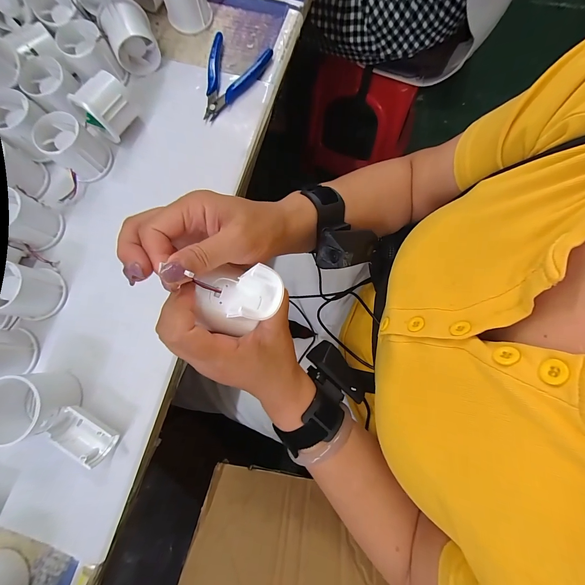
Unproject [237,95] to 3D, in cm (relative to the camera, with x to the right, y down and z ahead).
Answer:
(-6.9, -24.9, 35.5)

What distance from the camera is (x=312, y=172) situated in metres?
1.001

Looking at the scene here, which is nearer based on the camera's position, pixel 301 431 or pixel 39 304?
pixel 301 431

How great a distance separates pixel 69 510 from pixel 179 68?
1.732ft

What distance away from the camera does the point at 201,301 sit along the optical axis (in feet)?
0.693

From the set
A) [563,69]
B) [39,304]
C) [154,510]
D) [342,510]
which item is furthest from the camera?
[154,510]

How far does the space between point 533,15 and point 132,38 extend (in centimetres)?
183.7

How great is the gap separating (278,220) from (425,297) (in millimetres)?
129

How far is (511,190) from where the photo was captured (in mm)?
182

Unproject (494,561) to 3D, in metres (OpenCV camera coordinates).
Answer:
(0.105, 0.140, 0.146)

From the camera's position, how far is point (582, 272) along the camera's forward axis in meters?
0.147

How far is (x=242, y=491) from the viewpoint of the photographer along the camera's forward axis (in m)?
0.336

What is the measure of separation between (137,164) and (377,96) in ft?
2.377

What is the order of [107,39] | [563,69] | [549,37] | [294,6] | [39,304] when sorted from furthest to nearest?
[549,37], [294,6], [107,39], [39,304], [563,69]

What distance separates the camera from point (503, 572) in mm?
140

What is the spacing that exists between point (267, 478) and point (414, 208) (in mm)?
368

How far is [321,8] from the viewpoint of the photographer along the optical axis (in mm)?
581

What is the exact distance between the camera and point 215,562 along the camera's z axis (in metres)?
0.291

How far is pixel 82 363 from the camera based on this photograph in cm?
30.8

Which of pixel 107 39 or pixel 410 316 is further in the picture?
pixel 107 39

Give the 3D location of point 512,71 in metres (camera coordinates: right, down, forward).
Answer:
(0.979, -0.987, 1.251)

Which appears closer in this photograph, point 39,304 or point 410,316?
point 410,316

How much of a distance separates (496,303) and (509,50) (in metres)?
1.745
